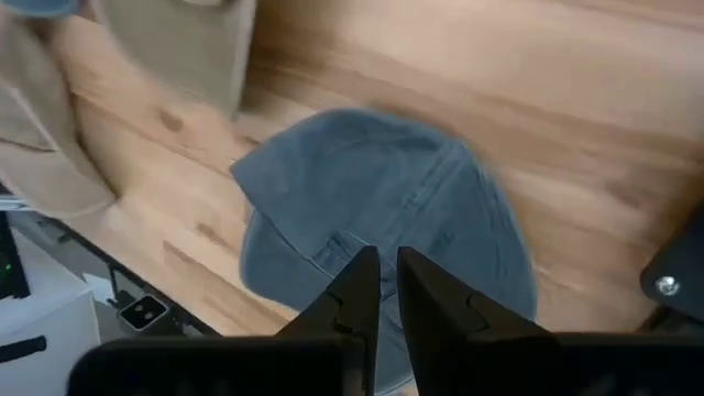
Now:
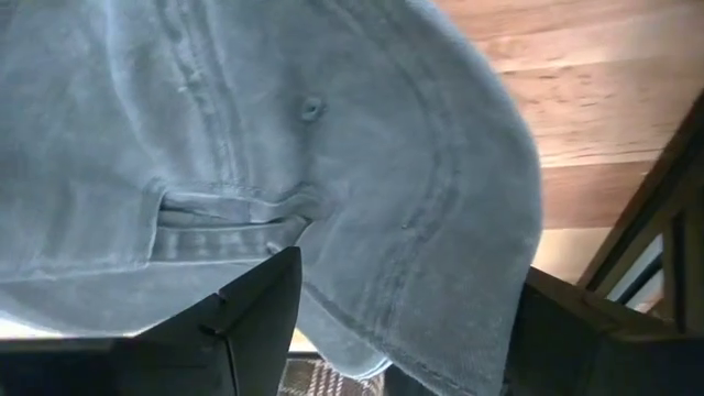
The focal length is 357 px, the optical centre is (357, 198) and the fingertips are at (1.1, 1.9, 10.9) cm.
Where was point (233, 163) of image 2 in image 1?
[395, 236]
